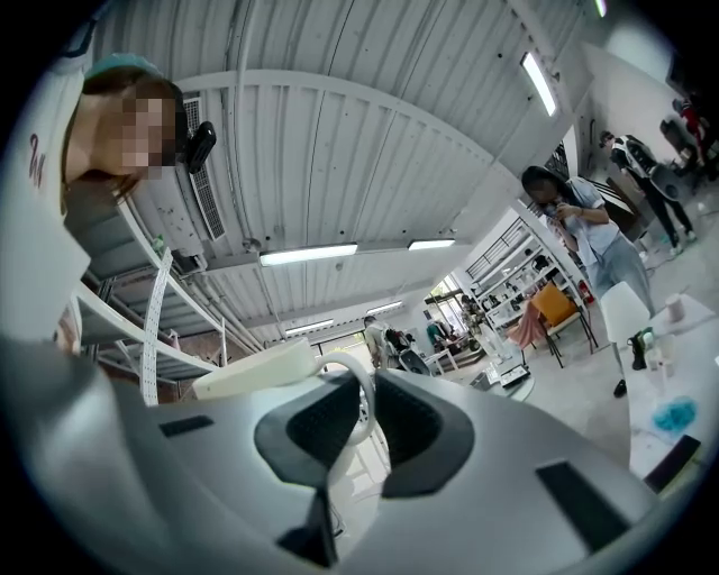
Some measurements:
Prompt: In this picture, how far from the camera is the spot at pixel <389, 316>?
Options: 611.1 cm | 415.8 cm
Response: 611.1 cm

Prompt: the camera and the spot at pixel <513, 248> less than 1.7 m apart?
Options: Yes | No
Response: No

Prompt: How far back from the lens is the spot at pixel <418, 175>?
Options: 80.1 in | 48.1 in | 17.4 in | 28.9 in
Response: 80.1 in

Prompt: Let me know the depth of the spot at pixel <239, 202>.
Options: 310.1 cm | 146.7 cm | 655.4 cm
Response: 146.7 cm

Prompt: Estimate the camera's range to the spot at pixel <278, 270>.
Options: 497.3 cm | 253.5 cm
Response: 253.5 cm

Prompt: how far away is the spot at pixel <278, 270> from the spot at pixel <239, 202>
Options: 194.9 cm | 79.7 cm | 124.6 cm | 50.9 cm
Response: 124.6 cm

